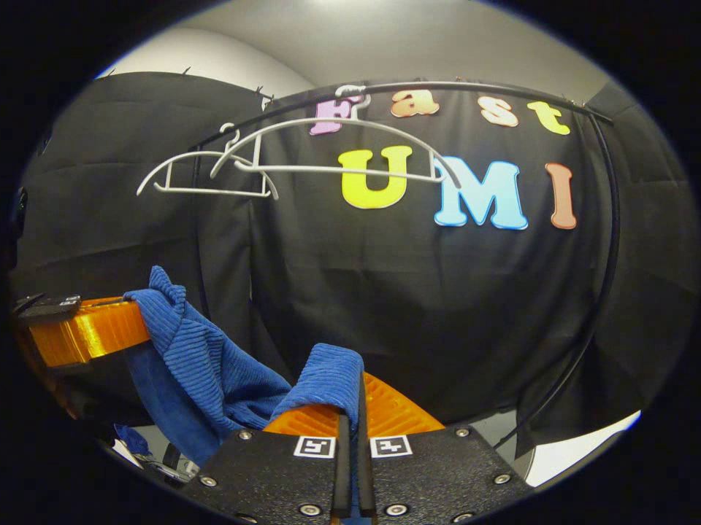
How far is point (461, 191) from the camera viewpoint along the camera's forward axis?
29.29 inches

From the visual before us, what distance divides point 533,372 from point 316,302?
1085mm

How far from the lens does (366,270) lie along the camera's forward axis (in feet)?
2.818

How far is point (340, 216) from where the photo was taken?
2.946ft

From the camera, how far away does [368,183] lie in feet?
2.831

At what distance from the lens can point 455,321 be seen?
2.524ft

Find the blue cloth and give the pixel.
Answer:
[212,364]

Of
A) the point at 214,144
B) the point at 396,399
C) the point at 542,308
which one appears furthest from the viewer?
the point at 214,144

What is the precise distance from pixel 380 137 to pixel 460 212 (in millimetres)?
494

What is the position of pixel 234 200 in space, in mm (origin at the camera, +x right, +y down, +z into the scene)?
(-549, -336, 972)

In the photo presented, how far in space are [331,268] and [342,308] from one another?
17.8 centimetres

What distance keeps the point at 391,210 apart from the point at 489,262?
418mm

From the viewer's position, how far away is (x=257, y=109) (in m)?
1.028

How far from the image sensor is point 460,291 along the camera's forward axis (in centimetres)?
75.9

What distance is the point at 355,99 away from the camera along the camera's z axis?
0.891 metres

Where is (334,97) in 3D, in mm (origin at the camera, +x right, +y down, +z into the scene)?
(-27, -306, 290)

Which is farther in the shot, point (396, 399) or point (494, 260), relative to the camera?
point (494, 260)

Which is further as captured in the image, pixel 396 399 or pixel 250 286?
pixel 250 286
